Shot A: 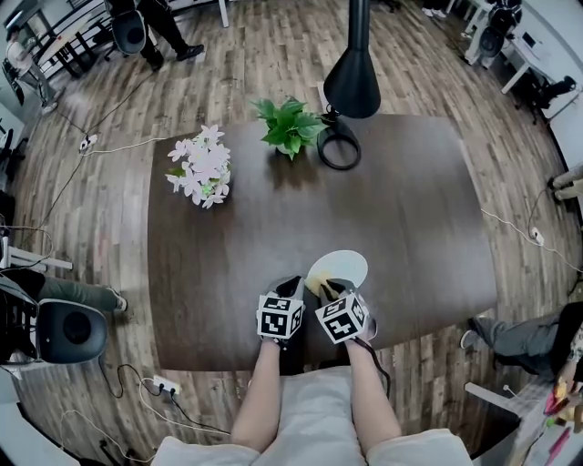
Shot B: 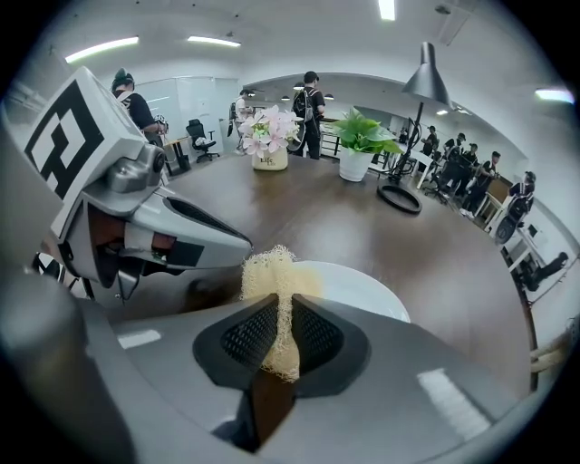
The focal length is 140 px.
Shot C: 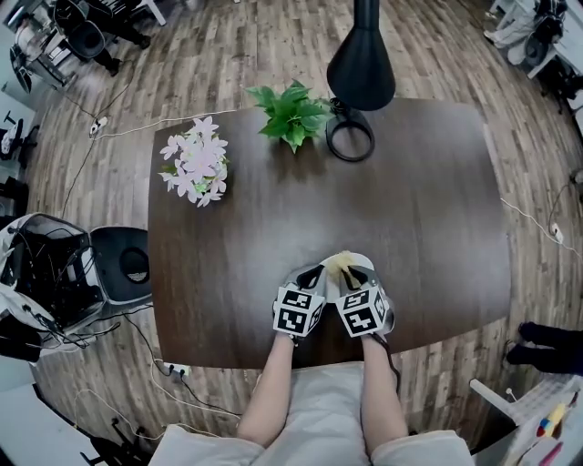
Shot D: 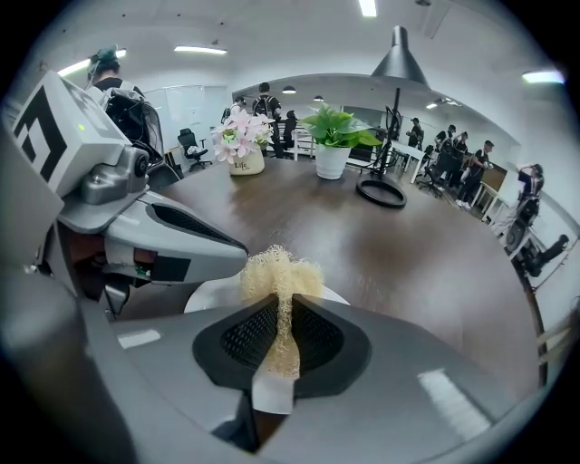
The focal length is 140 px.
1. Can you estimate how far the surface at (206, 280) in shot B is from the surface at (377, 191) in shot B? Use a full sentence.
The vector from the surface at (377, 191) in shot B to the surface at (206, 280) in shot B has a length of 45.1 cm.
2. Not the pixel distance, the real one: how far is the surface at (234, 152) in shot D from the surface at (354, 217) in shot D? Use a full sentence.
The surface at (234, 152) in shot D and the surface at (354, 217) in shot D are 32.5 cm apart.
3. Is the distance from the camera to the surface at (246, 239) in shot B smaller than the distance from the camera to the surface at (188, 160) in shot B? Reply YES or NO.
YES
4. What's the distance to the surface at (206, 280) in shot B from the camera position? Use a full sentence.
The estimated depth of the surface at (206, 280) in shot B from the camera is 15.1 cm.
